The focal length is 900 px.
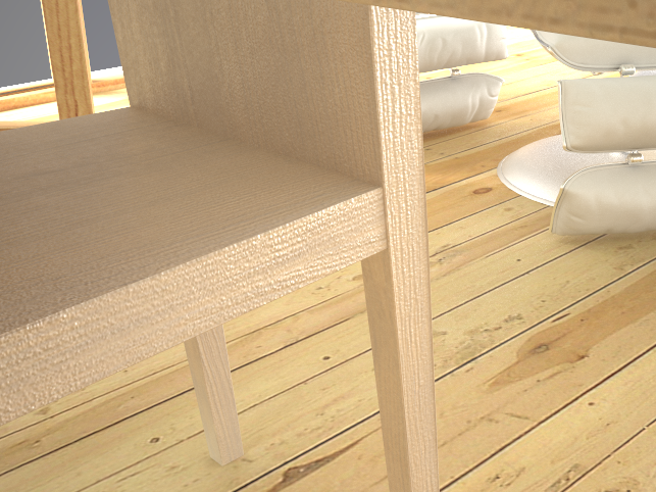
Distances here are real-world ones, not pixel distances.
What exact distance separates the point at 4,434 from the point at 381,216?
0.71 meters

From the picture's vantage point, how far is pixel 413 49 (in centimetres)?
63

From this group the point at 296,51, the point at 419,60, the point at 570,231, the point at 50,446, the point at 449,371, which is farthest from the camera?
the point at 419,60

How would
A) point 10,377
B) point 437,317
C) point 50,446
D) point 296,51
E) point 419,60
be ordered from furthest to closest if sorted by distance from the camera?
point 419,60 > point 437,317 > point 50,446 > point 296,51 > point 10,377

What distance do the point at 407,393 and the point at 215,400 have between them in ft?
1.18

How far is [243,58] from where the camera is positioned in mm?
717

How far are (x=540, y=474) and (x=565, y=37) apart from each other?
0.85 m

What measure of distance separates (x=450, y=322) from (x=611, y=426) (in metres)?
0.33

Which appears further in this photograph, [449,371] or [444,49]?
[444,49]

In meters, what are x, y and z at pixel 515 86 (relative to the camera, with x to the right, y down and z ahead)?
(0.58, -0.50, 2.79)

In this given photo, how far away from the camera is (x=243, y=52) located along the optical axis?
0.71 metres

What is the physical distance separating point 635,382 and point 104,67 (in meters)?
2.15

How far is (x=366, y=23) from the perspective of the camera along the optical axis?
1.96ft

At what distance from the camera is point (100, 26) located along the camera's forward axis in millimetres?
2835

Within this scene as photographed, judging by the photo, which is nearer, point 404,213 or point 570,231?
point 404,213

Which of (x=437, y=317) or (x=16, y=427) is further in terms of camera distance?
(x=437, y=317)

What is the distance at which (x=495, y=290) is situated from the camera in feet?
4.84

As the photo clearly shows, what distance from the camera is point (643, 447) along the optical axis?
3.52ft

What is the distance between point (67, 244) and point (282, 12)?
0.23 meters

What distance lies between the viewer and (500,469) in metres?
1.05

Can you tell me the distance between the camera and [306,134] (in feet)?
2.27

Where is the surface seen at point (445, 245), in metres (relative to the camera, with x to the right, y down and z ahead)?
(0.22, 0.00, 1.65)

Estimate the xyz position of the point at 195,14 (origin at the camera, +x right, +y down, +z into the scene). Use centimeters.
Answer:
(-11, -19, 74)
